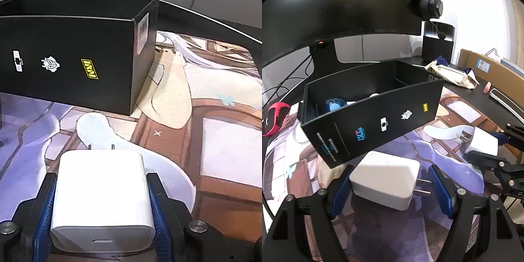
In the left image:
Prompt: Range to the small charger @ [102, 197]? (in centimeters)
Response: 9.7 cm

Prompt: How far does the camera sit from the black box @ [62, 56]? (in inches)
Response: 7.0 in

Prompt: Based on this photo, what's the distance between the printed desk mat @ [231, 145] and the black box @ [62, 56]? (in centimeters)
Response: 13.8 cm

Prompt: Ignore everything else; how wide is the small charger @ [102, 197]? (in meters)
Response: 0.040 m

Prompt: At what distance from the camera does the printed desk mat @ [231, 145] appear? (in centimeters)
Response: 15.8 cm

